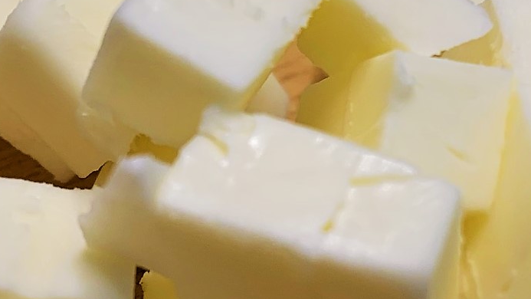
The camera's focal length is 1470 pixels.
Operator: How far away from the viewer does the butter cube in foreground at column 293, row 240 sit?
Robot: Roughly 114 mm
